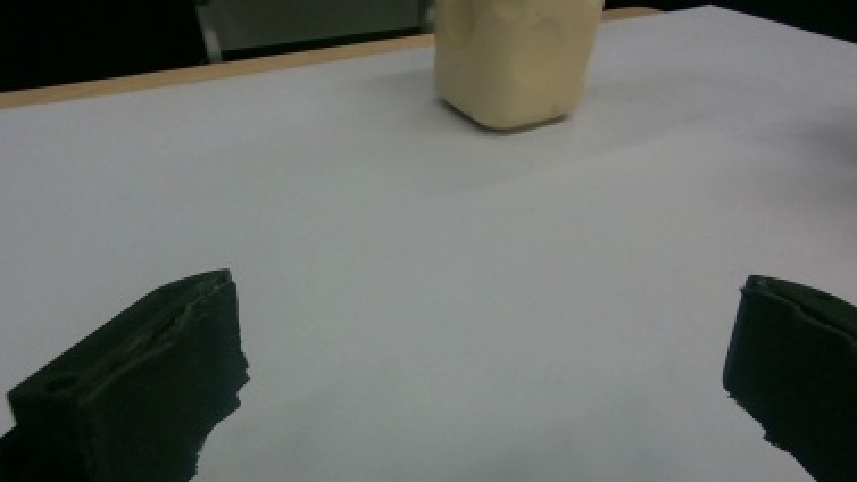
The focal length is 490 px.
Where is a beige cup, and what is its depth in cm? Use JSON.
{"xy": [514, 44], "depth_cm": 27.4}
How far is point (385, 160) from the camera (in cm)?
28.7
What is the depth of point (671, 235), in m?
0.241
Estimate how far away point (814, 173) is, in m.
0.294
